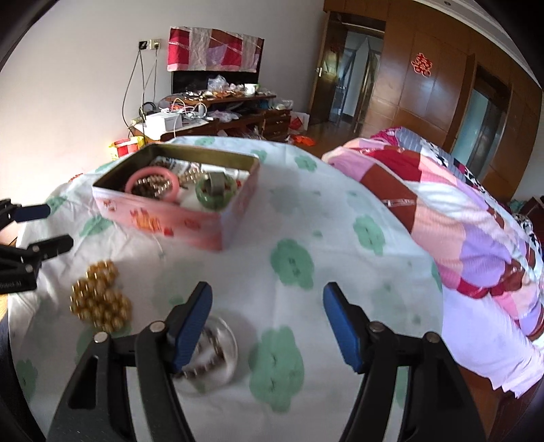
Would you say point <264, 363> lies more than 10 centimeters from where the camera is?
yes

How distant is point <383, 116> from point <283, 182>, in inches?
115.0 inches

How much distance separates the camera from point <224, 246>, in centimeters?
20.9 centimeters

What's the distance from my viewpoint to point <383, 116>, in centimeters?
222.2 centimeters

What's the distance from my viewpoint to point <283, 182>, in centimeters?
32.0 centimeters

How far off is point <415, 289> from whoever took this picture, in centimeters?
18.6 centimeters

